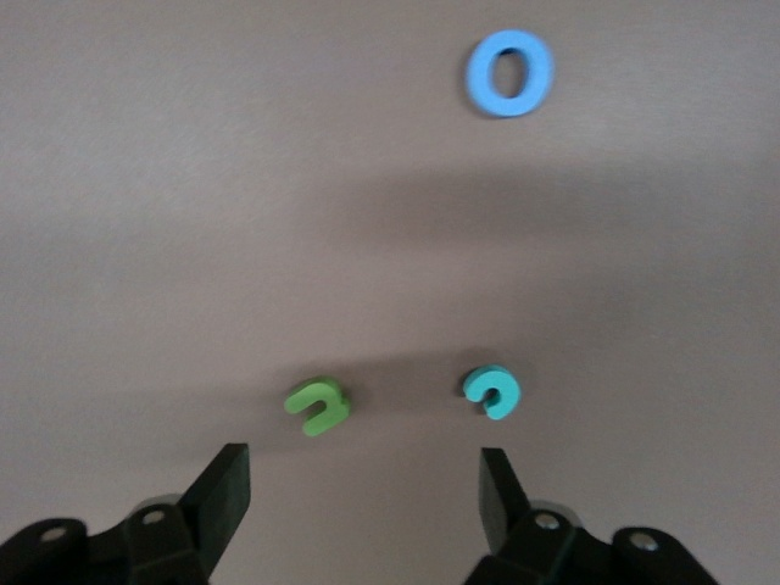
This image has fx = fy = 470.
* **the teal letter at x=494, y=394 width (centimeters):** 2.7
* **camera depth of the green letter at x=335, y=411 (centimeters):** 21.9
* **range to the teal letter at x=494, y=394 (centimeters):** 23.2
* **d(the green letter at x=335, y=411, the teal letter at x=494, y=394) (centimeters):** 7.8
